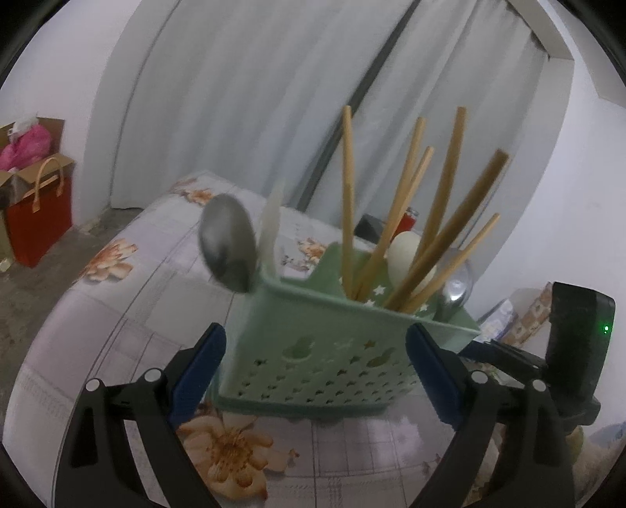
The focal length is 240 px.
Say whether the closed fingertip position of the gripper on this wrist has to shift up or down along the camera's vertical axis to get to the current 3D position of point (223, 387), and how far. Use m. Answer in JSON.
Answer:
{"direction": "down", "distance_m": 0.057}

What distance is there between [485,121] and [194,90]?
136.4 cm

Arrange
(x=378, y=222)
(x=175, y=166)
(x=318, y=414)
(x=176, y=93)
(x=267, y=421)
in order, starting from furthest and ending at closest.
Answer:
(x=378, y=222) > (x=175, y=166) > (x=176, y=93) > (x=318, y=414) > (x=267, y=421)

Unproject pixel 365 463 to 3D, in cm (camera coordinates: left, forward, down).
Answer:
(-4.8, 16.1, 18.4)

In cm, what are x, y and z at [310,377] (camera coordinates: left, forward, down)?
(0.2, 15.2, 7.9)

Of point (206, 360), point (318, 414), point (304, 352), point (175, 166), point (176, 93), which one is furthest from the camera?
point (175, 166)

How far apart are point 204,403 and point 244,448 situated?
0.048m

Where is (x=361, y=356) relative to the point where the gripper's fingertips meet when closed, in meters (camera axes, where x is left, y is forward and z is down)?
(-0.031, 0.016, 0.027)

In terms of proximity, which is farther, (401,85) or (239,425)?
(401,85)

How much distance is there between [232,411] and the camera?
0.159 m

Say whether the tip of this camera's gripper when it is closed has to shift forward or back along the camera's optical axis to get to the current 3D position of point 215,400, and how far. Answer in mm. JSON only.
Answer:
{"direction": "forward", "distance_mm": 27}

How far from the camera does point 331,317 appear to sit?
11.8 centimetres

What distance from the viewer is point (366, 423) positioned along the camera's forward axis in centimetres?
20.1

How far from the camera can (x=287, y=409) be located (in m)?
0.179

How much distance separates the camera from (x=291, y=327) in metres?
0.118

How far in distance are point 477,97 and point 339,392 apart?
1.359m

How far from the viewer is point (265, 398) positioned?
0.163 metres

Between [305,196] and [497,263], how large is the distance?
103.2cm

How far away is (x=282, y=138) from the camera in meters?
0.853

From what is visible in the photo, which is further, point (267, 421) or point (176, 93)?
point (176, 93)

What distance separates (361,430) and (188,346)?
0.183m

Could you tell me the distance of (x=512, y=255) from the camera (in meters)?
0.963

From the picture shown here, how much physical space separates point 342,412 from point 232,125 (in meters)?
0.968

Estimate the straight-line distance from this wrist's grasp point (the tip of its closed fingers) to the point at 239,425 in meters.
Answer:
0.111

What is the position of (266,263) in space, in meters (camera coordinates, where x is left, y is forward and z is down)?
(0.021, 0.109, 0.000)

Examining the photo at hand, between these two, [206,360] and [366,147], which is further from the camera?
[366,147]

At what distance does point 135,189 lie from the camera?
85.5 cm
